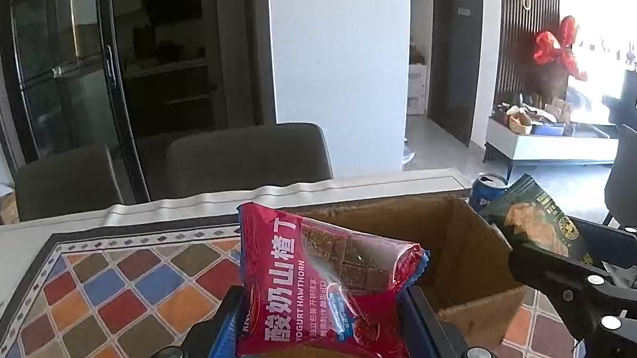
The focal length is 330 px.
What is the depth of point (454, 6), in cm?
271.3
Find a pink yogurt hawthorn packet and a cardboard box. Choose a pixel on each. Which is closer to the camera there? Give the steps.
Pink yogurt hawthorn packet: at (326, 285), depth ~ 10.9 cm
Cardboard box: at (468, 283), depth ~ 33.9 cm
Depths: 10.9 < 33.9
Answer: pink yogurt hawthorn packet
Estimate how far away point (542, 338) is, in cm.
33.4
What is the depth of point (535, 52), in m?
1.97
